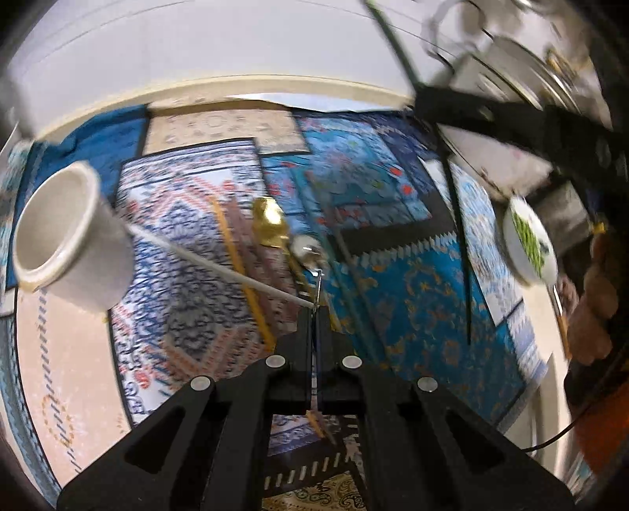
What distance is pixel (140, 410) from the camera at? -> Roughly 123 mm
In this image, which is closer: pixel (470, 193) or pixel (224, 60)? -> Pixel (224, 60)
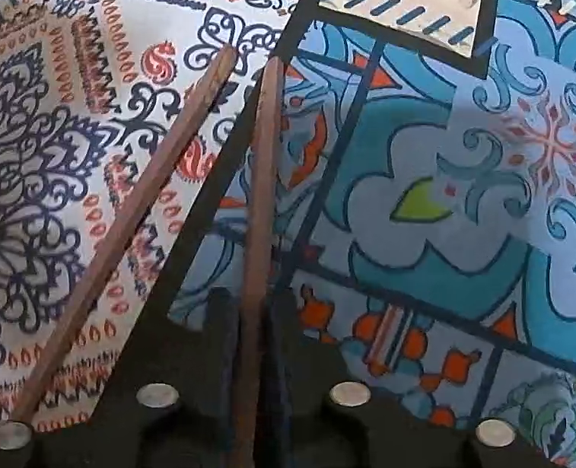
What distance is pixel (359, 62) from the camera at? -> Roughly 152 mm
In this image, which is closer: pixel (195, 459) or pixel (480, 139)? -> Pixel (195, 459)
